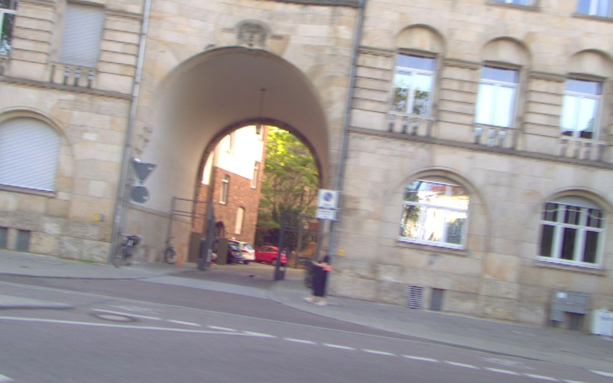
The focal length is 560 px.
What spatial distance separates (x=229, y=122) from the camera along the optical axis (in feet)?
99.5

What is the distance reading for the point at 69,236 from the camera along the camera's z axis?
18.3 meters

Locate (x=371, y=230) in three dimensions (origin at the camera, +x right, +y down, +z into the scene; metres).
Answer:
(2.19, 1.29, 18.63)

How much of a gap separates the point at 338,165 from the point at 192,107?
8534 mm

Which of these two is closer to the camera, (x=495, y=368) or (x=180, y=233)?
(x=495, y=368)

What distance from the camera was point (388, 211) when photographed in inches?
743

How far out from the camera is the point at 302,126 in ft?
95.1

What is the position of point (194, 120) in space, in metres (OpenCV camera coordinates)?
(-5.15, -3.07, 25.98)

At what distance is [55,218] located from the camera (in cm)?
1860

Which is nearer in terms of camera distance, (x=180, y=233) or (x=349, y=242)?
(x=349, y=242)

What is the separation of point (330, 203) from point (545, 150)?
7431 millimetres

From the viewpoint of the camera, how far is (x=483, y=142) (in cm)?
1903

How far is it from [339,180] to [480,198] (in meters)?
4.81

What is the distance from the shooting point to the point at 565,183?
18.9 metres

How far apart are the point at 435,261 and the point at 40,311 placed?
13.6 m

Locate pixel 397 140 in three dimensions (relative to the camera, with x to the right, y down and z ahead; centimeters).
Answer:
(303, -162, 1890)

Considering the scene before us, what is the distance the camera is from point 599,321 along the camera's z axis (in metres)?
18.2

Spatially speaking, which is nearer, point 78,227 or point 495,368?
point 495,368

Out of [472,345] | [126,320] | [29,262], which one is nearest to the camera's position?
[126,320]

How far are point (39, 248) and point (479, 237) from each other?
14.8 m

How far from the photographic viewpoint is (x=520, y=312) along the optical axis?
1854cm

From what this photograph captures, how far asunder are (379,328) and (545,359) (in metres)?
3.54

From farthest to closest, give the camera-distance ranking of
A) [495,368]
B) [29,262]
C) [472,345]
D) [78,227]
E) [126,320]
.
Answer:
[78,227]
[29,262]
[472,345]
[495,368]
[126,320]
